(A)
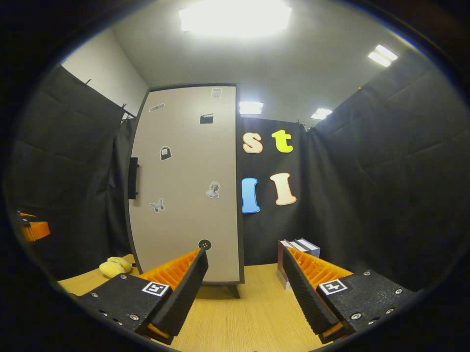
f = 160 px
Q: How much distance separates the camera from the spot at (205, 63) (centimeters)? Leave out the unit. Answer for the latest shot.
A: 181.3
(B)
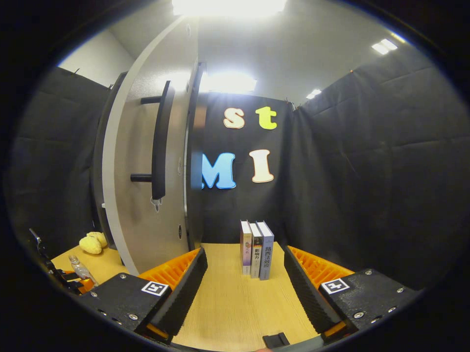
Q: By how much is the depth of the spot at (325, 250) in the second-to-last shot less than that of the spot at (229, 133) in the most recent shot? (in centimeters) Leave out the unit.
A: 47.5
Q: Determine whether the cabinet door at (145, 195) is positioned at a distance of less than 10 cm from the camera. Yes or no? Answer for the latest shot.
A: no
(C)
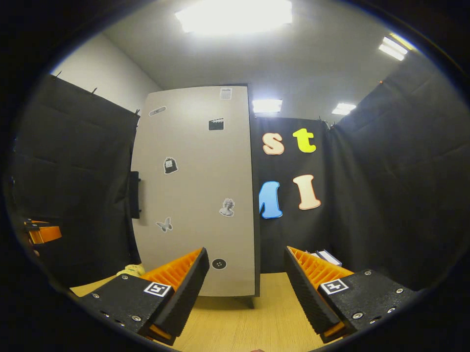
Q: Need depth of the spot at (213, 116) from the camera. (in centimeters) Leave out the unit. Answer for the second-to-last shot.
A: 119.2
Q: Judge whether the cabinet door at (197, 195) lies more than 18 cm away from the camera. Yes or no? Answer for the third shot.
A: yes
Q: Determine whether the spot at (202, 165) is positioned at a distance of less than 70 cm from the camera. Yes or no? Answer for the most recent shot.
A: yes
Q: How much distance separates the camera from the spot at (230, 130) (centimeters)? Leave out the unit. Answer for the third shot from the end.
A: 48.5
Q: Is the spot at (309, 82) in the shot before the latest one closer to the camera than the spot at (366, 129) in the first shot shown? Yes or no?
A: no
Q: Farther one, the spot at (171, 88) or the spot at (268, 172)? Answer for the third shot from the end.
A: spot at (268, 172)
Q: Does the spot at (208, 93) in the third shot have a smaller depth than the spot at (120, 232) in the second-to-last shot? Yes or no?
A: no
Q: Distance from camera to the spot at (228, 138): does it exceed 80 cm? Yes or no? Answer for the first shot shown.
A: no
